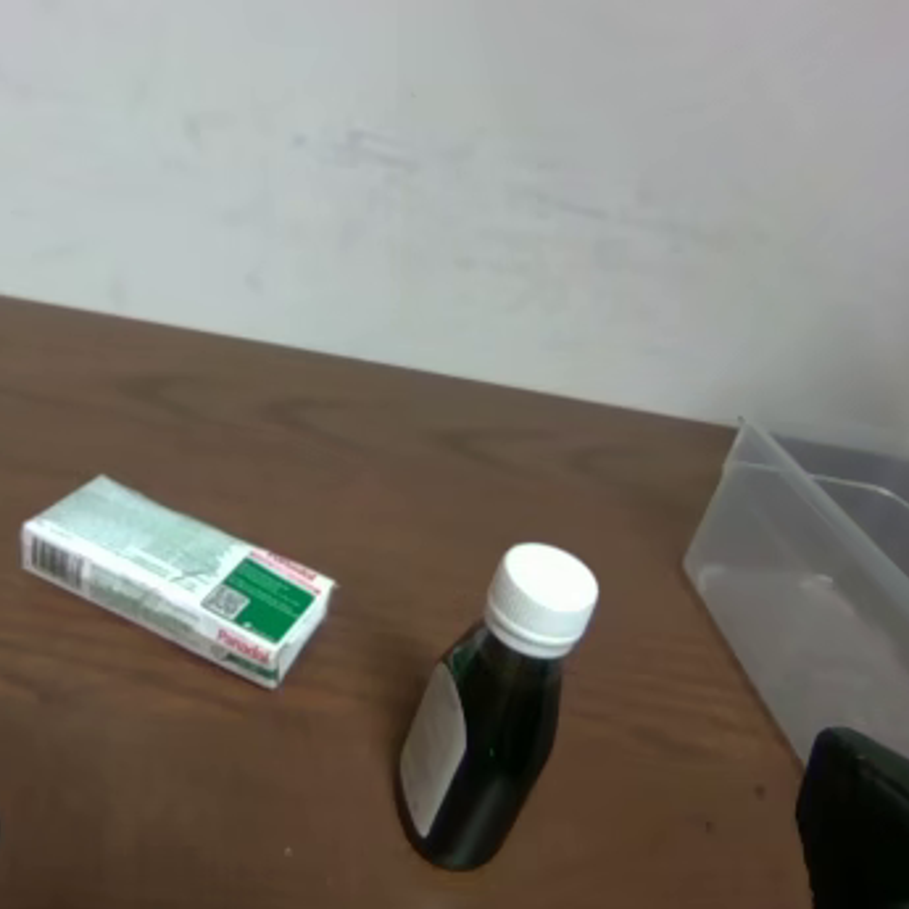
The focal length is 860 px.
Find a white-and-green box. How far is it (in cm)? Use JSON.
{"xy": [225, 596], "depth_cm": 33.5}
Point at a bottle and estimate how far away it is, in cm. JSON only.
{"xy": [483, 728], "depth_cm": 26.1}
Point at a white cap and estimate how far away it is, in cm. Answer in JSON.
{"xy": [541, 602], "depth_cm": 24.2}
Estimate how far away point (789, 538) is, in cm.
39.3
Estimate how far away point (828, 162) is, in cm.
58.0
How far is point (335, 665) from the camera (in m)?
0.359
